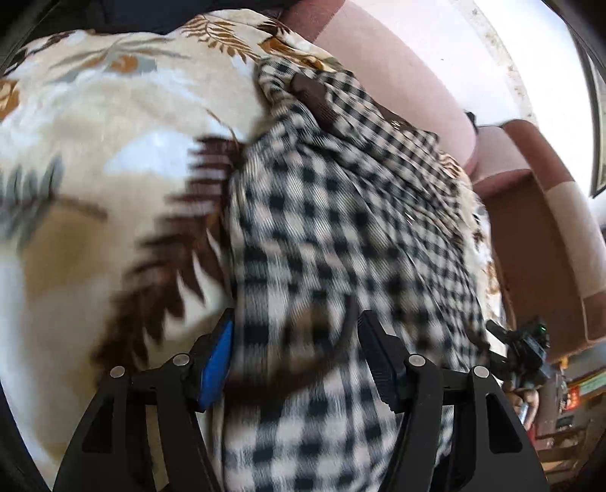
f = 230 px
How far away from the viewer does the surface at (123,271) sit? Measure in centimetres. 8.8 cm
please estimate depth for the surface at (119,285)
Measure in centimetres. 8.5 cm
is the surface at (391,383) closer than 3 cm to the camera No
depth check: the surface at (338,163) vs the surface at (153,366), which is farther The surface at (338,163)
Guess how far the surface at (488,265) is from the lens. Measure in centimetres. 55.1 cm
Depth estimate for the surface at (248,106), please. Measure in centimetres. 19.5 cm
